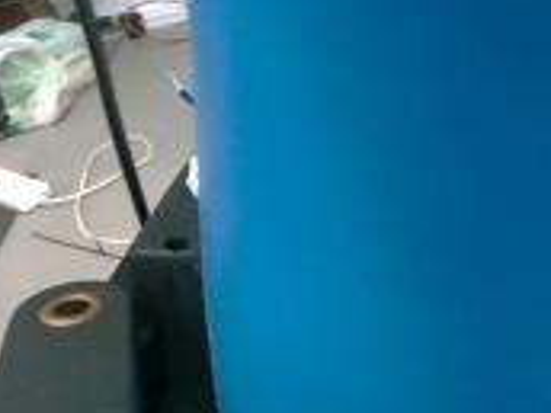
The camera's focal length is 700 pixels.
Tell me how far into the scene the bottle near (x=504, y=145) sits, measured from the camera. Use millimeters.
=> 47 millimeters
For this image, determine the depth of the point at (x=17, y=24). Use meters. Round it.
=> 2.96 meters
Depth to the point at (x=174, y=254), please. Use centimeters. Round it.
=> 9 centimeters
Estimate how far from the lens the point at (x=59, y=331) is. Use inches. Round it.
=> 3 inches
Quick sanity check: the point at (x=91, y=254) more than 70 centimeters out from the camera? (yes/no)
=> yes
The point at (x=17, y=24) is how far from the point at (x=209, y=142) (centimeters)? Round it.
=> 317 centimeters
